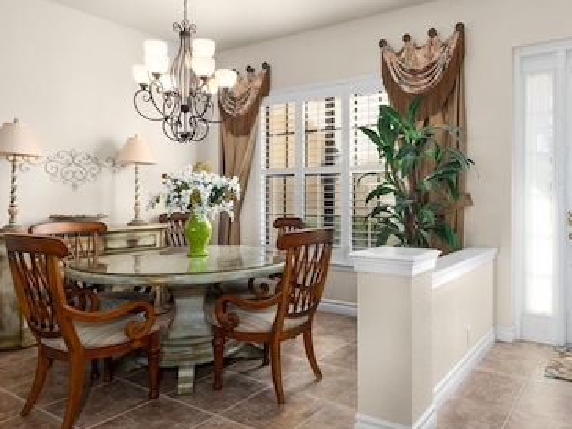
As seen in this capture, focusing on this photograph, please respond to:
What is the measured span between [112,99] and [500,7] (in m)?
3.87

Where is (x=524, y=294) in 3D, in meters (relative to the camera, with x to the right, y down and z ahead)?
(1.99, 0.67, 3.40)

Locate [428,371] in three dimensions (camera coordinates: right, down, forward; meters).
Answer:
(0.72, 0.79, 2.15)

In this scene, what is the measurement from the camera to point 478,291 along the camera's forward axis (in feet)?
10.1

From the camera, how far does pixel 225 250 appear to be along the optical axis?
360 cm

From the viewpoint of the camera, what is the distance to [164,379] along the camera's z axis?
3110 mm

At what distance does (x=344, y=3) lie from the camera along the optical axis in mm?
3939

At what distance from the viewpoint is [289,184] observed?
5.03 meters

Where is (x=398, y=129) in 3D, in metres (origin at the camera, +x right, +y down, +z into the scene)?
(0.92, -0.69, 3.45)

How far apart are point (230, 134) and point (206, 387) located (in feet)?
10.6

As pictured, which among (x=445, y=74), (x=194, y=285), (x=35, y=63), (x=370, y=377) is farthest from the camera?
(x=35, y=63)

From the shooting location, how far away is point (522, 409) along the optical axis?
2319 millimetres

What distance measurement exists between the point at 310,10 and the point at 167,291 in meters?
2.82

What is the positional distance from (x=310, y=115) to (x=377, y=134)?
53.7 inches

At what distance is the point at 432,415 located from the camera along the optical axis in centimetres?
217

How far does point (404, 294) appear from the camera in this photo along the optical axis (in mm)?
1989

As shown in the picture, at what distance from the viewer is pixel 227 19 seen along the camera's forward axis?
14.8 feet

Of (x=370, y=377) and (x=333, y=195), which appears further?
(x=333, y=195)

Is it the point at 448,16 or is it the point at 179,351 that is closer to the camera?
the point at 179,351

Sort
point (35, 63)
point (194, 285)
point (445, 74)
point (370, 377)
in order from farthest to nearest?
point (35, 63)
point (445, 74)
point (194, 285)
point (370, 377)

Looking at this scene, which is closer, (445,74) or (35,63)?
(445,74)

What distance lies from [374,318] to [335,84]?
3.00 metres

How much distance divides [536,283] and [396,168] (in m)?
1.50
